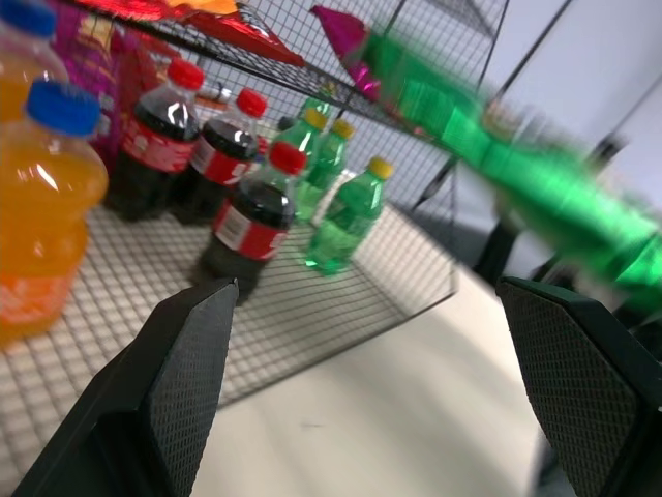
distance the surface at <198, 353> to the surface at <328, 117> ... 0.462 metres
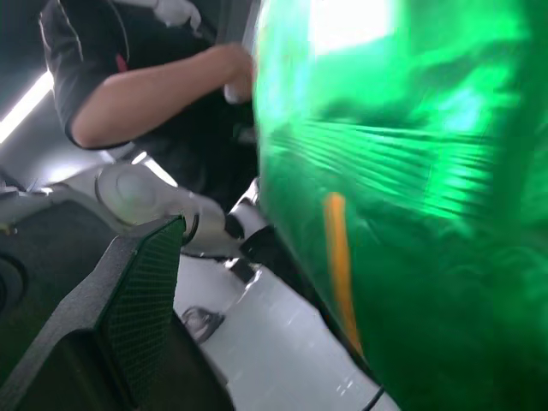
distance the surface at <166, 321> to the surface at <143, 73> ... 0.557 metres
